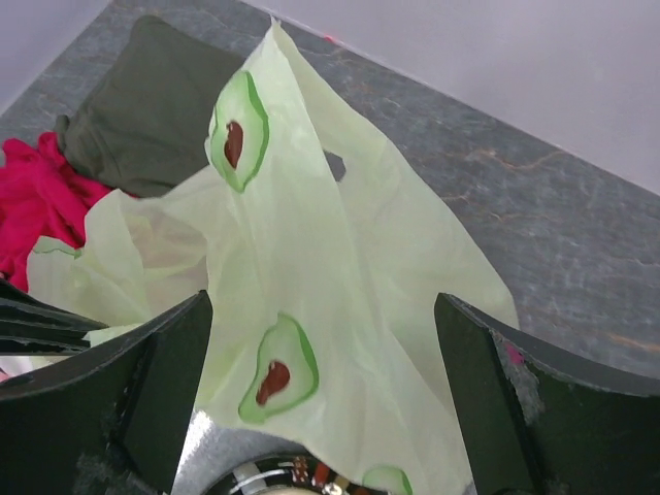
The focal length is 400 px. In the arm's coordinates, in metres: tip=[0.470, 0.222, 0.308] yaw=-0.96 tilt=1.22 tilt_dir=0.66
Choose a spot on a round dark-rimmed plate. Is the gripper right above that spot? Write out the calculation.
Round dark-rimmed plate: pixel (262, 476)
Spot straight below the gripper: (356, 362)
Offset right in the image ≈ -0.090 m
Offset up in the image ≈ -0.104 m
Image right, in the arm's axes = (cos(yaw), sin(yaw)) = (cos(-0.96), sin(-0.96)) = (0.574, -0.819)
Image up, in the arm's axes = (-sin(yaw), cos(yaw)) = (0.819, 0.574)
Move = offset right · image right + offset up · image up = -0.090 · (0.574, -0.819) + (-0.104) · (0.819, 0.574) = (-0.137, 0.014) m
Goal = tip + move = (0.470, 0.222) + (-0.137, 0.014) = (0.333, 0.236) m
Distance to move = √((-0.137)² + 0.014²) = 0.138 m
Lined up (within 0.02 m)? 0.138 ≥ 0.02, so no
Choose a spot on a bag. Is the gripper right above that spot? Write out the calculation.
Bag: pixel (324, 272)
Spot straight below the gripper: (356, 362)
Offset right in the image ≈ -0.003 m
Offset up in the image ≈ 0.020 m
Image right, in the arm's axes = (cos(yaw), sin(yaw)) = (cos(-0.96), sin(-0.96)) = (0.574, -0.819)
Image up, in the arm's axes = (-sin(yaw), cos(yaw)) = (0.819, 0.574)
Move = offset right · image right + offset up · image up = -0.003 · (0.574, -0.819) + 0.020 · (0.819, 0.574) = (0.015, 0.014) m
Goal = tip + move = (0.470, 0.222) + (0.015, 0.014) = (0.485, 0.236) m
Distance to move = √(0.015² + 0.014²) = 0.021 m
Lined up (within 0.02 m)? 0.021 ≥ 0.02, so no
